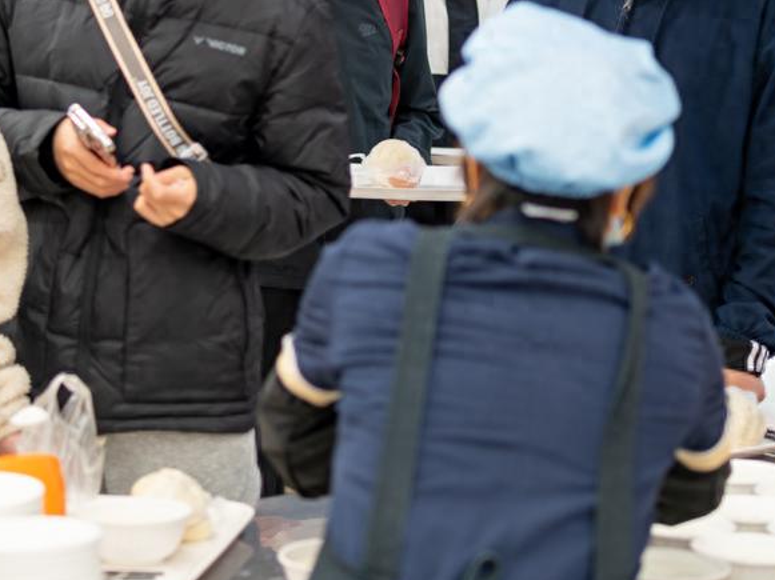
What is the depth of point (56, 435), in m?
2.035
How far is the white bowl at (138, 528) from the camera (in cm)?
189.6
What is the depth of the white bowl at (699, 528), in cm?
203.1
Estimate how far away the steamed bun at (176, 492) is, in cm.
204.3
